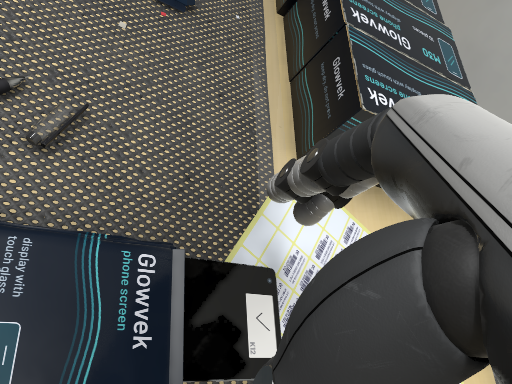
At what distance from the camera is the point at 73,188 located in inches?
11.92

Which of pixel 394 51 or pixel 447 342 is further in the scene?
pixel 394 51

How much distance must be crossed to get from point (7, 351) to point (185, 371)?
0.090m

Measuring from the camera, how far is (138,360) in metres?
0.227

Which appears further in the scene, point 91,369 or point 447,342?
point 91,369

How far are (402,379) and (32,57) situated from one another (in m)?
0.339

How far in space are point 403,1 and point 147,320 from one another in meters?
0.469

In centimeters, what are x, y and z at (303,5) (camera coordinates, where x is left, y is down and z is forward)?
(-5.5, -21.4, 50.0)

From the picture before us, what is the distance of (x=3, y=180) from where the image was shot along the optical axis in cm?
28.1

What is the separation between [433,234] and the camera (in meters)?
0.103

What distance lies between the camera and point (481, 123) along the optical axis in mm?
121

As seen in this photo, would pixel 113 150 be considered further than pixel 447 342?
Yes

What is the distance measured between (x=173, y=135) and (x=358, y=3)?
24.3cm

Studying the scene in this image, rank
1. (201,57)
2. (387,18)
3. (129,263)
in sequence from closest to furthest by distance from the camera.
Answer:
(129,263)
(201,57)
(387,18)

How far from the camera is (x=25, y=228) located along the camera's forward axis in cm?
22.8

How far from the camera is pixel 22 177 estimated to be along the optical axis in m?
0.289

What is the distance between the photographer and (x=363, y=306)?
102 millimetres

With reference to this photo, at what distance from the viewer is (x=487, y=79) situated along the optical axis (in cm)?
56.7

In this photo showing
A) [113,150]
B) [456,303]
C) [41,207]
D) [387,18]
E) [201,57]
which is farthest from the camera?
[387,18]

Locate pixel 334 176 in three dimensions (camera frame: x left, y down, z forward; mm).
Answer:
(-38, -7, 210)

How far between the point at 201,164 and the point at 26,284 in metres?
0.185

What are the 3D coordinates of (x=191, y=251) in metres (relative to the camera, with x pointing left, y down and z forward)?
(0.049, 0.045, 0.331)

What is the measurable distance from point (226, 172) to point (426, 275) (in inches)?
11.62
